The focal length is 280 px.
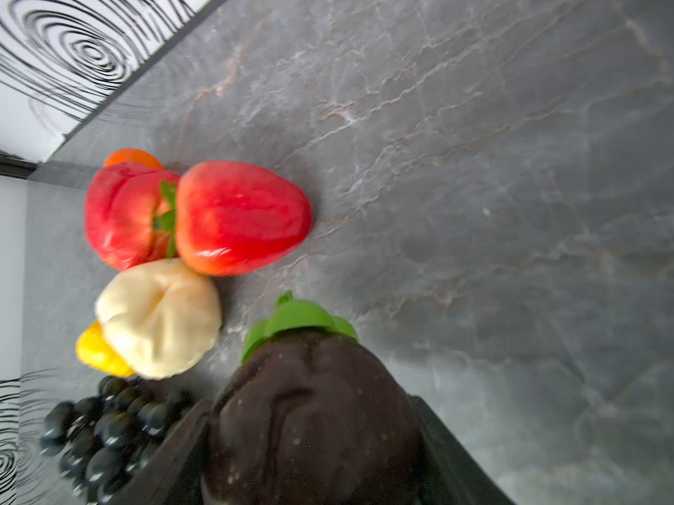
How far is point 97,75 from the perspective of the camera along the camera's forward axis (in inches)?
12.88

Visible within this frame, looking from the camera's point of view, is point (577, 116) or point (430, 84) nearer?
point (577, 116)

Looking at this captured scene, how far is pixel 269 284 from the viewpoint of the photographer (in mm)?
171

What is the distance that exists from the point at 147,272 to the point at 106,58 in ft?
1.052

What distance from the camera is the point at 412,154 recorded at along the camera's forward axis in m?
0.131

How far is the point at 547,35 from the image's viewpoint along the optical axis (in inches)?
4.31

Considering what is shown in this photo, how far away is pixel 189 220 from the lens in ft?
0.442

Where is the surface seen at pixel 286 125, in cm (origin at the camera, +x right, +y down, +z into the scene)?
(-3.1, -7.2, 16.9)

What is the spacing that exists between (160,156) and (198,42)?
0.310ft

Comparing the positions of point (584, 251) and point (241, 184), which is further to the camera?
point (241, 184)

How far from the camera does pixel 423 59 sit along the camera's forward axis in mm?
130

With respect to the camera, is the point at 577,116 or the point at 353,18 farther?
the point at 353,18

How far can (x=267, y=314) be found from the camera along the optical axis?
0.172 meters

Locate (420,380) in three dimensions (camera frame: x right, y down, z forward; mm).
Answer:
(35, 51, 126)

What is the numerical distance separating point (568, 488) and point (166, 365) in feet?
0.580

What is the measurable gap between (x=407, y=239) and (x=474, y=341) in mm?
46

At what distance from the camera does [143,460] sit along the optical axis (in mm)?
167
